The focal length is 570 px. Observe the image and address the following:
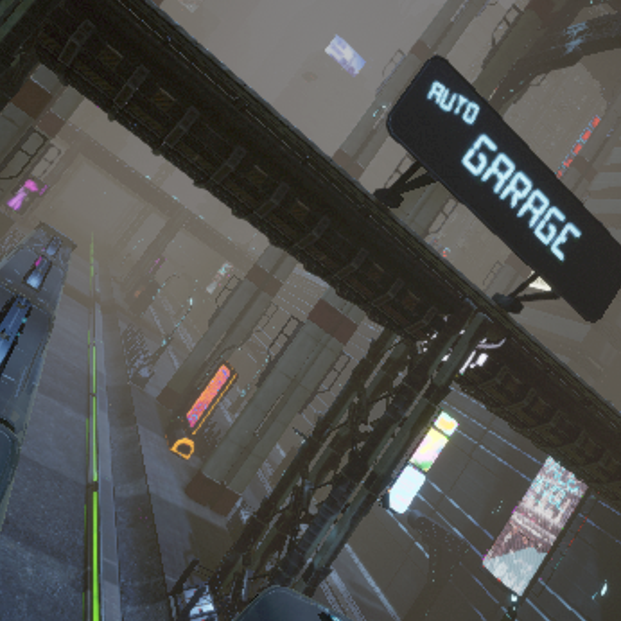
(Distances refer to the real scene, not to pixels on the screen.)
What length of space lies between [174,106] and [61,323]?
33172mm

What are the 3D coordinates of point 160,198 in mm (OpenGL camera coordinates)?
(-17348, 13249, -65162)

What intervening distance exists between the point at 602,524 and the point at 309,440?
13.9 m

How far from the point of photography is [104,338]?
45027mm

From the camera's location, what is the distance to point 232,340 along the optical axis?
35.6m

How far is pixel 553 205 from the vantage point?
1341 cm

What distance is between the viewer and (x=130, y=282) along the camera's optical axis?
66285 mm

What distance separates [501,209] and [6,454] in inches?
425

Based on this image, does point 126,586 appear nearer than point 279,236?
No

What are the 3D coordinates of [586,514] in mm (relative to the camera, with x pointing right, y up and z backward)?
(11521, -8347, -25160)

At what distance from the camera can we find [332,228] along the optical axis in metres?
14.2

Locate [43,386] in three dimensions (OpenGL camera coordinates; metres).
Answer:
(-13.20, -3.60, -28.85)

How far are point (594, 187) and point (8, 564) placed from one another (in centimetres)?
5346

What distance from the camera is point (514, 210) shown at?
13.0 m

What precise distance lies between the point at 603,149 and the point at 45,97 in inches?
1554

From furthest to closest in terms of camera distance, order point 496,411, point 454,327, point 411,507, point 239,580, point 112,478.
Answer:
1. point 411,507
2. point 112,478
3. point 496,411
4. point 239,580
5. point 454,327

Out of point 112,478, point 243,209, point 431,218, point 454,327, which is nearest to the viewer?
point 243,209

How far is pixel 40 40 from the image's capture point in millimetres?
11442

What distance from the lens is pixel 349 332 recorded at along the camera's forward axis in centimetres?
2612

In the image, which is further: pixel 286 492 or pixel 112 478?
pixel 112 478

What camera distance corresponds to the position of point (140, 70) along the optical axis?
11674 mm

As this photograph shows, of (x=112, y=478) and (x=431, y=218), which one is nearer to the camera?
(x=112, y=478)

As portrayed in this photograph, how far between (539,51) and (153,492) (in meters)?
25.3
